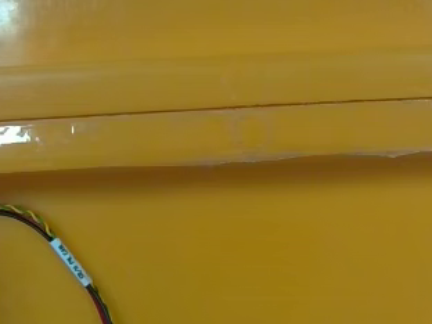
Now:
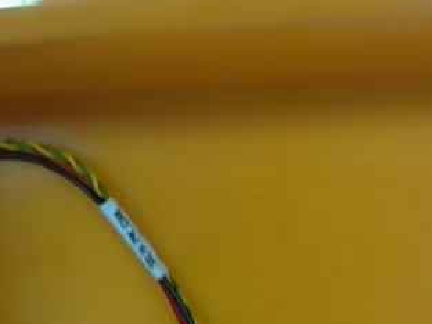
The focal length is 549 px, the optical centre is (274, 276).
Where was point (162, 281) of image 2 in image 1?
[88, 287]
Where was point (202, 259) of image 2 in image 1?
[113, 274]
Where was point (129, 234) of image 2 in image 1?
[67, 259]
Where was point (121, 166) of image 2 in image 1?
[62, 218]
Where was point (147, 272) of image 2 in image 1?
[78, 281]
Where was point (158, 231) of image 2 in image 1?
[86, 257]
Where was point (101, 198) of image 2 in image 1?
[51, 237]
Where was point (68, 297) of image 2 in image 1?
[29, 297]
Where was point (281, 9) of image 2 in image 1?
[123, 160]
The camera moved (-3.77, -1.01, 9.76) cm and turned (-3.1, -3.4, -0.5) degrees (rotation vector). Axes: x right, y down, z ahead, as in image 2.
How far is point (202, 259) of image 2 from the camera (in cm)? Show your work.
In image 1: (113, 274)
Lens distortion: small
Without the rotation = (113, 274) rotated by (3.1, 3.4, 0.5) degrees = (148, 243)
Disparity in x = 148 − 202 = -54 px
Pixels from centre = 148 − 274 = -126 px
Depth = (focal length × move right − pixels from centre × move ahead) ÷ disparity = (549 × (-3.77) − (-126) × 9.76) ÷ (-54) = (-2069.73 − (-1229.76)) ÷ (-54) = -839.97 ÷ (-54) = 15.6 cm
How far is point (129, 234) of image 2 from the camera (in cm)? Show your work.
In image 1: (67, 259)
Lens distortion: small
Without the rotation = (67, 259) rotated by (3.1, 3.4, 0.5) degrees = (103, 228)
Disparity in x = 103 − 129 = -26 px
Pixels from centre = 103 − 274 = -171 px
Depth = (focal length × move right − pixels from centre × move ahead) ÷ disparity = (549 × (-3.77) − (-171) × 9.76) ÷ (-26) = (-2069.73 − (-1668.96)) ÷ (-26) = -400.77 ÷ (-26) = 15.4 cm
